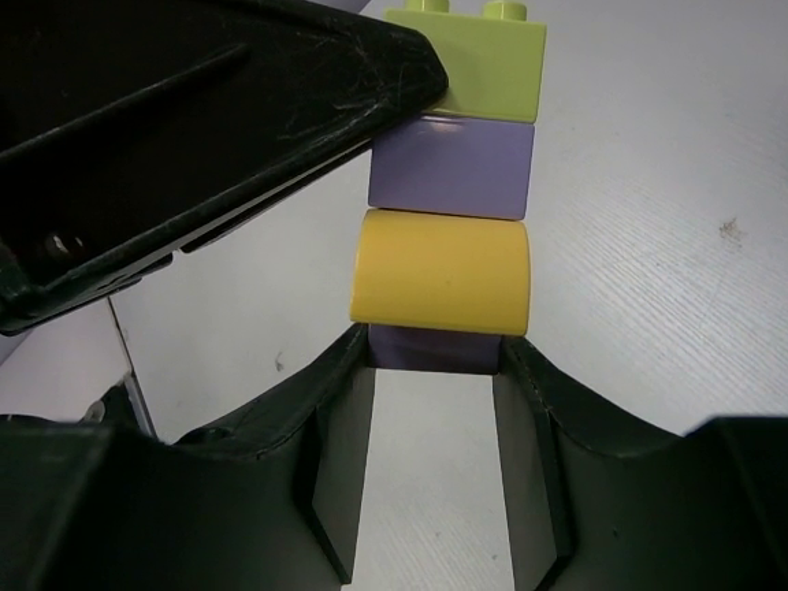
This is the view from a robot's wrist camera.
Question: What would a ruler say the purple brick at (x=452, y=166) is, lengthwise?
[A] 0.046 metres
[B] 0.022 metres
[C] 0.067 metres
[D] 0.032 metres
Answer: D

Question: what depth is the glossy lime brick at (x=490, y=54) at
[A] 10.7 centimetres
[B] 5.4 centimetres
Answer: A

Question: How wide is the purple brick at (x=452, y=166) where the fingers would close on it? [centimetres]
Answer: 1.9 centimetres

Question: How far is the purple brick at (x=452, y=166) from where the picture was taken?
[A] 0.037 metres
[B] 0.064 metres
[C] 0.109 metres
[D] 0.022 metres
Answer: C

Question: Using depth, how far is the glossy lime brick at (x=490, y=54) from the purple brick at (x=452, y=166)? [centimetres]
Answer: 2.3 centimetres

